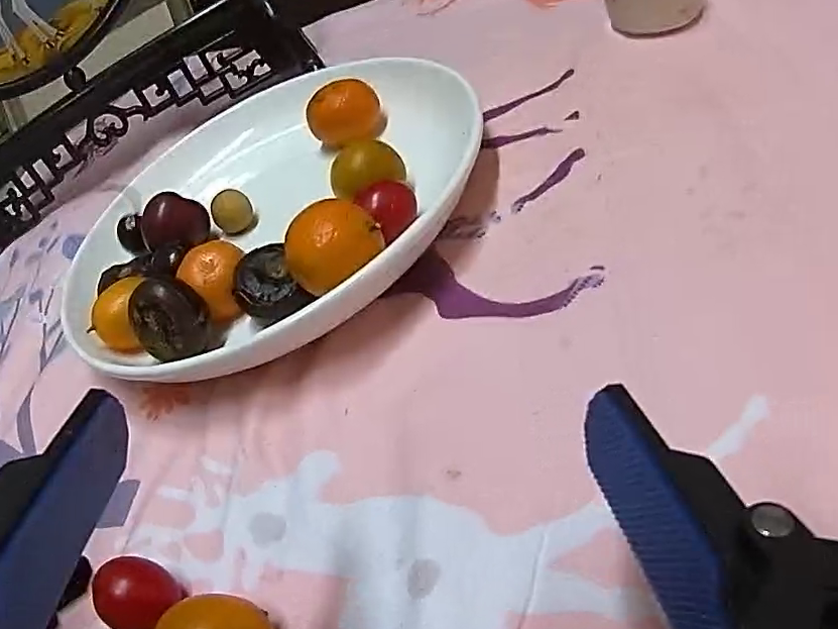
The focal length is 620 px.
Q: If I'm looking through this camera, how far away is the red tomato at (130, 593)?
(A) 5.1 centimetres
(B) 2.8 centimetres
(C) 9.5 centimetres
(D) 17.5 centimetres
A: D
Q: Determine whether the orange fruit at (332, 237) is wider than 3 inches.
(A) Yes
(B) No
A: B
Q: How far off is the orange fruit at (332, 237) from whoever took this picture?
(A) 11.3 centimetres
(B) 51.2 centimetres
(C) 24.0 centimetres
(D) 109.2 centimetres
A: C
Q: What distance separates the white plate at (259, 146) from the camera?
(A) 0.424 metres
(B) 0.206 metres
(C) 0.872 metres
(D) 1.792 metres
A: A
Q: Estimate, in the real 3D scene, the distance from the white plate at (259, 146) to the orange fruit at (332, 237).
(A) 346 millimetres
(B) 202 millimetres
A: B
